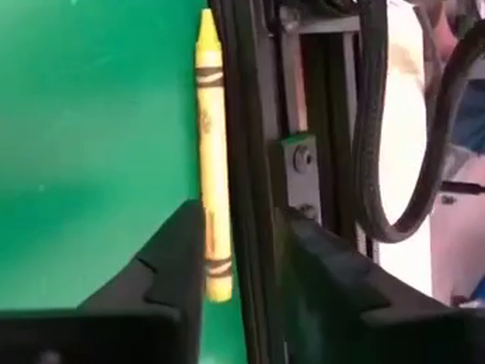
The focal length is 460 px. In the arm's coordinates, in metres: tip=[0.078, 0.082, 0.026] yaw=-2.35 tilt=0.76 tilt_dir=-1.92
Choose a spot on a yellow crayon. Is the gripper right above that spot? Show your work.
Yellow crayon: at (212, 160)
Where the gripper would land: (143, 199)
Error right in the image ≈ 0.025 m
Error up in the image ≈ 0.012 m
Image right, in the arm's axes = (cos(yaw), sin(yaw)) = (cos(-2.35), sin(-2.35)) = (-0.703, -0.711)
Image up, in the arm's axes = (-sin(yaw), cos(yaw)) = (0.711, -0.703)
Move = error right · image right + error up · image up = 0.025 · (-0.703, -0.711) + 0.012 · (0.711, -0.703) = (-0.009, -0.026) m
New position = tip + move = (0.078, 0.082) + (-0.009, -0.026) = (0.069, 0.056) m
Distance to move = √((-0.009)² + (-0.026)²) = 0.028 m
Lined up (within 0.02 m)? 0.028 ≥ 0.02, so no
